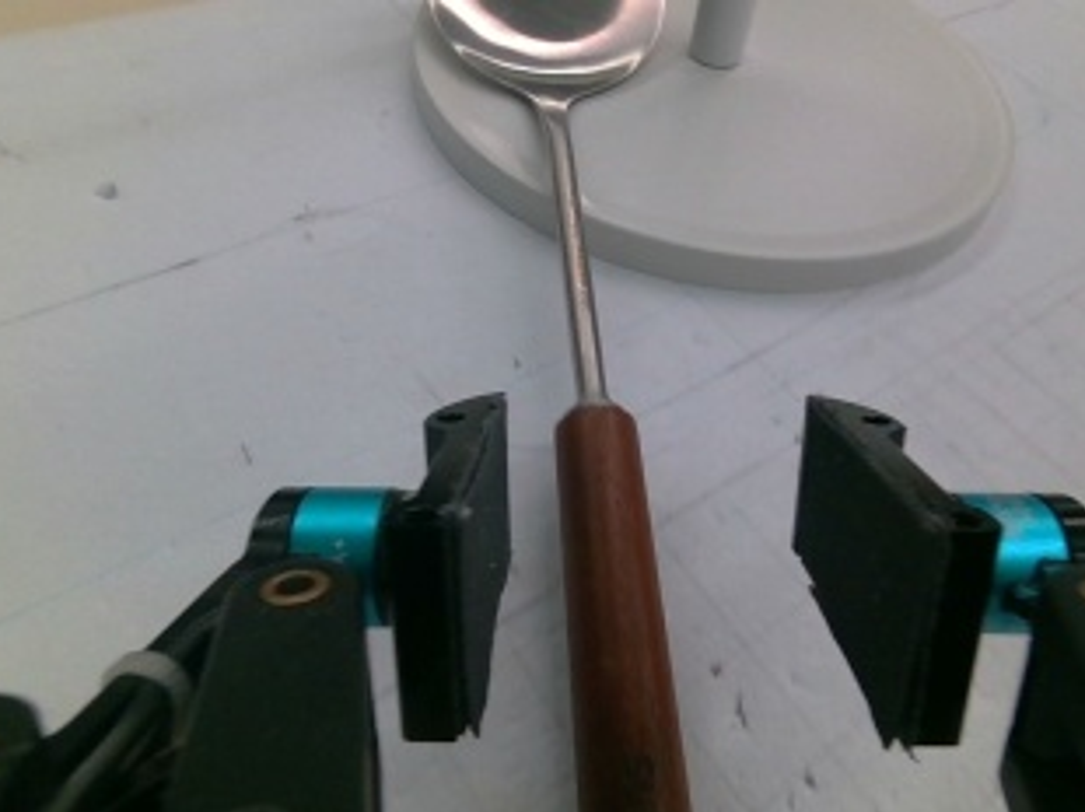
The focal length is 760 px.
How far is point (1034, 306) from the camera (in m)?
0.224
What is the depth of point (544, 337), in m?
0.196
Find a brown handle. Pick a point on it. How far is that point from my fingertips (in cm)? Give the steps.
Where the fingertips would meet: at (646, 470), depth ≈ 11.4 cm
Brown handle: at (624, 715), depth ≈ 12.7 cm
Ahead = object depth - fingertip depth = 12.7 - 11.4 = 1.3 cm
Right of the fingertips ≈ -0.2 cm
Down from the fingertips ≈ 4.2 cm
Total distance = √(ahead² + right² + down²) = √(1.3² + (-0.2)² + 4.2²) = 4.4 cm
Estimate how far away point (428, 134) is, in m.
0.242
